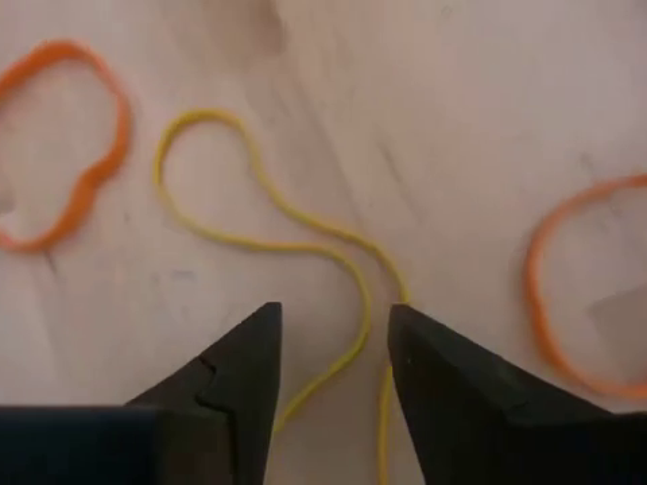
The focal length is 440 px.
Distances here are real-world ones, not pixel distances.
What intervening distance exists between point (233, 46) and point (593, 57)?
11.2 centimetres

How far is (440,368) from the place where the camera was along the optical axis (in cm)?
7.7

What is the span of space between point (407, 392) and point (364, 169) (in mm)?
64

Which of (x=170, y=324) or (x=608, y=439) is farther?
(x=170, y=324)

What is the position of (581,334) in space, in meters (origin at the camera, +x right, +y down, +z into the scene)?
(0.069, 0.025, 0.119)

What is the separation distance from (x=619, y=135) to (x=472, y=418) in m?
0.110

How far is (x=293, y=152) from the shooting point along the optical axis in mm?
128

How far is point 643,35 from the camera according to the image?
14.1cm

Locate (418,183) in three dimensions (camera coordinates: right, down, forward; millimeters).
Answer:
(27, -17, 127)

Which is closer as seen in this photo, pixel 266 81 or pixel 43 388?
pixel 43 388

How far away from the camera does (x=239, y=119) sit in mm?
130

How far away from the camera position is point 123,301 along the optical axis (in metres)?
0.117

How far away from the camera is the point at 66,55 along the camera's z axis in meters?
0.133

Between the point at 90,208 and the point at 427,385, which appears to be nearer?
the point at 427,385

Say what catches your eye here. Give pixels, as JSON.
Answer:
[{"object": "thin yellow rubber band", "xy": [278, 243]}]

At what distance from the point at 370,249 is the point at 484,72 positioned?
2.65 inches

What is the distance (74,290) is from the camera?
11.7cm

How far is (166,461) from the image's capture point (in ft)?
0.117
